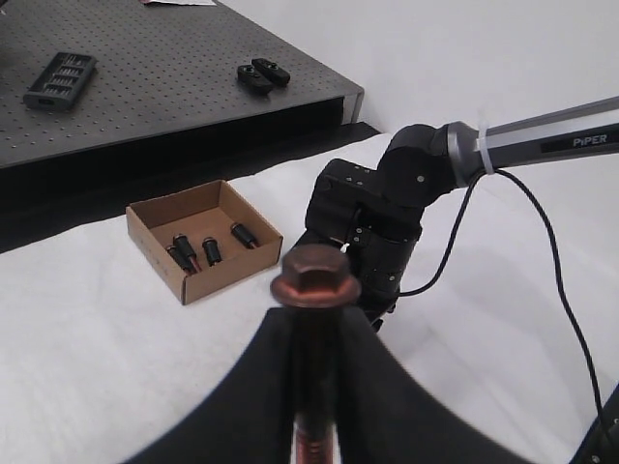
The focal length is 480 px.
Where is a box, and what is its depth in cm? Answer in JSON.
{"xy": [203, 212], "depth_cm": 72.8}
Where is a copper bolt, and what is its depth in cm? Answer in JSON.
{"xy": [316, 279], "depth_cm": 10.2}
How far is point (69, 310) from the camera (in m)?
0.55
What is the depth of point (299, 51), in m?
1.18
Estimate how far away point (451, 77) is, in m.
0.90
